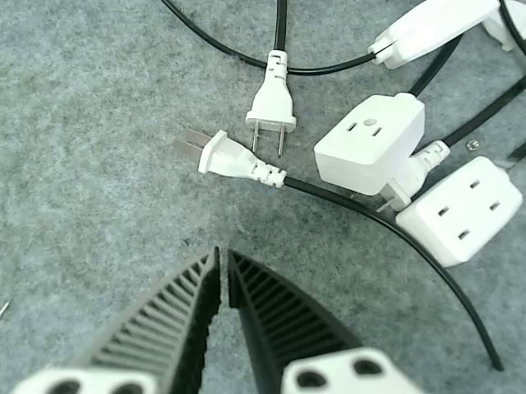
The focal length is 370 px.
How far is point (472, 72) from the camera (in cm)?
15.7
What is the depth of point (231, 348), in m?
0.135
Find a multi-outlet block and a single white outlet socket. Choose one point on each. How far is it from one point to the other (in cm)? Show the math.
Multi-outlet block: at (460, 210), depth ≈ 13.3 cm
Single white outlet socket: at (370, 148), depth ≈ 12.2 cm
Gap in the image plane ≈ 4.1 cm
Depth gap = 13.3 − 12.2 = 1.1 cm
Distance = √(gap in the image plane² + depth gap²) = √(4.1² + 1.1²) = 4.2 cm
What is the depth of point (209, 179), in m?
0.149
